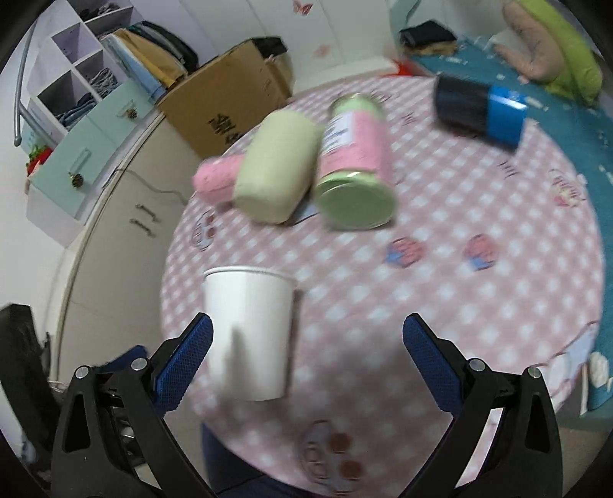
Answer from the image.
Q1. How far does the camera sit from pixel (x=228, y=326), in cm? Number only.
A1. 14.3

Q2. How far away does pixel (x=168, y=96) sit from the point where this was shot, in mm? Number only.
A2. 749

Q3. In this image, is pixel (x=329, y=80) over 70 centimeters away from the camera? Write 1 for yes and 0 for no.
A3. 1

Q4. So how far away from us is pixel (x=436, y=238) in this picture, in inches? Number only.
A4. 6.9

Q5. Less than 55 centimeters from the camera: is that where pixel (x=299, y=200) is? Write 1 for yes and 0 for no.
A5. 1

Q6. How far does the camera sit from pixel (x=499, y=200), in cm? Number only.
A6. 16.2

